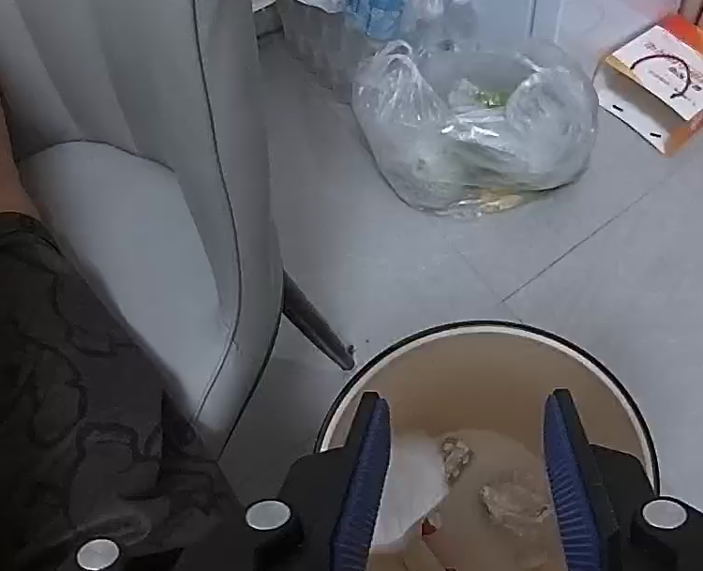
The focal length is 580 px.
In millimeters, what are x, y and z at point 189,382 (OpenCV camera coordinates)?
(-118, 69, 402)

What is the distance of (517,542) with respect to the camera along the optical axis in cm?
54.3

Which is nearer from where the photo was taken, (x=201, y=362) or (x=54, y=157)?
(x=201, y=362)

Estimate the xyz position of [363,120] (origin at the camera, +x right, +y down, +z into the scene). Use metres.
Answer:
(0.013, -0.249, 0.852)

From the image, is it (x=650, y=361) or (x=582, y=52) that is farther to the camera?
(x=582, y=52)

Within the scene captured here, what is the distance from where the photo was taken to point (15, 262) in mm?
369

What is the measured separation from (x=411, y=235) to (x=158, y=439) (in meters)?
0.678

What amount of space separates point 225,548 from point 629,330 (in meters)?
0.858

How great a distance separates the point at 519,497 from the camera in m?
0.553

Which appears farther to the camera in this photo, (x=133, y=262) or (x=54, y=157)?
(x=54, y=157)

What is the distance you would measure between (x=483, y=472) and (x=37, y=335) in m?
0.440

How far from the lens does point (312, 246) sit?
0.948 meters

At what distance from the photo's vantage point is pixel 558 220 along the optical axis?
2.989 ft

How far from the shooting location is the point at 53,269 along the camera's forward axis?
383 millimetres

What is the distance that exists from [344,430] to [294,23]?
3.025ft

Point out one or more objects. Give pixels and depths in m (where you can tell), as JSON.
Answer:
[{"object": "orange-white box", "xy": [679, 80], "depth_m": 0.887}, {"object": "round cream bin", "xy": [490, 334], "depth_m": 0.417}, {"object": "crumpled clear wrapper", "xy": [516, 502]}, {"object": "white tissue", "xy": [402, 488]}]

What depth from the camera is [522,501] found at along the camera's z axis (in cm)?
55.1

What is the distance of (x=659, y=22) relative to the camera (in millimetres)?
961
